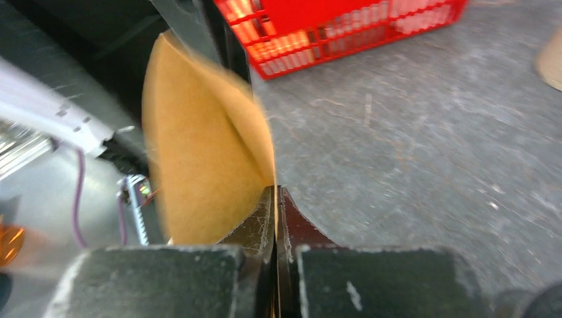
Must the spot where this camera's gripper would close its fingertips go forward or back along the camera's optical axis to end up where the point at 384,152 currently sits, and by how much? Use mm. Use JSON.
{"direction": "forward", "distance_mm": 306}

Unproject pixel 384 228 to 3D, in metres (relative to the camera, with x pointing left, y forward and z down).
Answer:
(-0.149, 0.408, 0.100)

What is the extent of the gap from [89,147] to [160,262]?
47.5 cm

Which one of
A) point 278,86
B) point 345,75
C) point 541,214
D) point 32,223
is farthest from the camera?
point 32,223

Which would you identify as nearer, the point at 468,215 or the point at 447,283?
the point at 447,283

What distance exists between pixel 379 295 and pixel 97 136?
467 millimetres

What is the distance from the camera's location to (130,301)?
3.0 centimetres

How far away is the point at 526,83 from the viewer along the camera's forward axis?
17.10 inches

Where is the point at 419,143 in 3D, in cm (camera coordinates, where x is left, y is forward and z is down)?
(-21.8, 44.5, -2.5)

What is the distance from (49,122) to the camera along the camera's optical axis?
14.93 inches

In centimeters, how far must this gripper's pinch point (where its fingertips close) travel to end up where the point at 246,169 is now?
1.9

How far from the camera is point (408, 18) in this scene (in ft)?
1.594

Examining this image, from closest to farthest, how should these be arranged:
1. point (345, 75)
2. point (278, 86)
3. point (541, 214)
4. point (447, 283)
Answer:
point (447, 283) → point (541, 214) → point (345, 75) → point (278, 86)

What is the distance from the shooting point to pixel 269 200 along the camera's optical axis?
0.390 ft

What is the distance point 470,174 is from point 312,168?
0.230m

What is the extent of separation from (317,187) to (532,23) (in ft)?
1.478

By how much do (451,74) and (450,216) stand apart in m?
0.245

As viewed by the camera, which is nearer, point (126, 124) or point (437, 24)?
point (126, 124)

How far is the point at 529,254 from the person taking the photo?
1.139 ft

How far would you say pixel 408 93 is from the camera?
0.486 meters

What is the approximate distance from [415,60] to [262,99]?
0.956 ft

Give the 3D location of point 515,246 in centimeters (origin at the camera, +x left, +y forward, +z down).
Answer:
(-29.5, 35.5, 10.9)

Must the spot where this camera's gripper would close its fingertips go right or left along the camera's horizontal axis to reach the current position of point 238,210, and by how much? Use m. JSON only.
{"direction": "left", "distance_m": 0.019}

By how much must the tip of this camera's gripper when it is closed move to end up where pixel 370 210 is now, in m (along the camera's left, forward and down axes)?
(-0.136, 0.275, 0.058)

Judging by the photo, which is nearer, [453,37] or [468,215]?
[468,215]

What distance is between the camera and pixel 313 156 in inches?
19.23

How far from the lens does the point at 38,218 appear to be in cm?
61.7
